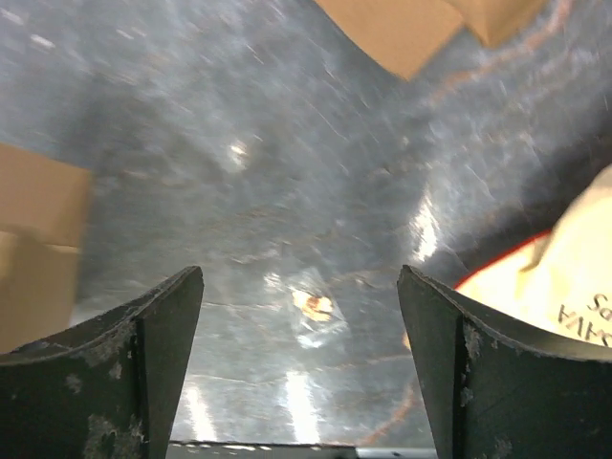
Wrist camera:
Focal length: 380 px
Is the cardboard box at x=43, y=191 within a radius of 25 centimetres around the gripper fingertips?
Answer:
Yes
